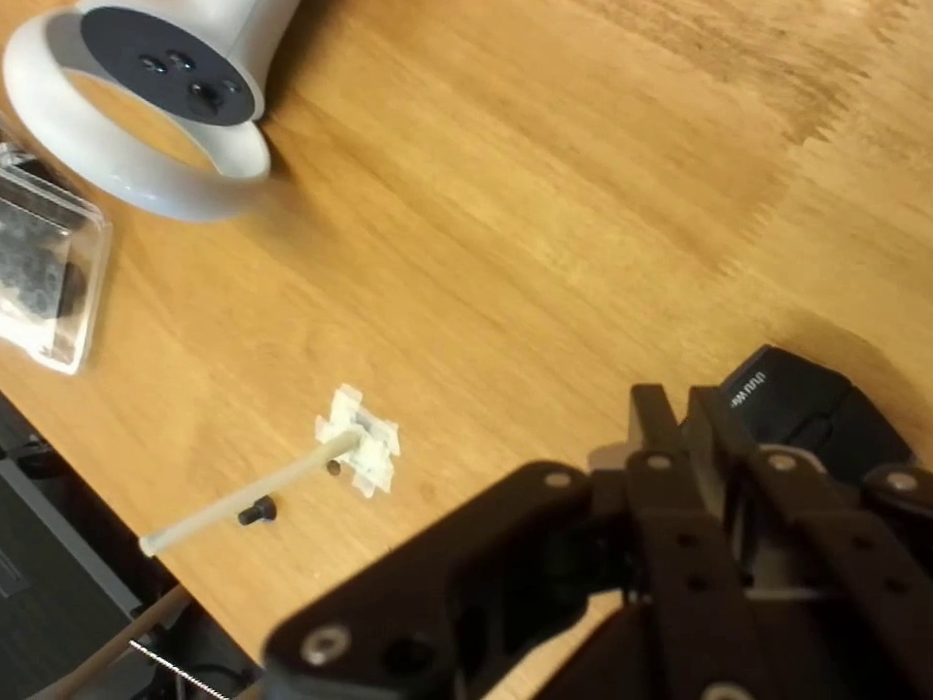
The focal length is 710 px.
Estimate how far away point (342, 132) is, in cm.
29.8
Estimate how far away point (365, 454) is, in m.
0.33
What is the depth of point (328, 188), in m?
0.31
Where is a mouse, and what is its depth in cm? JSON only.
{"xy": [800, 406], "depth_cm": 21.5}
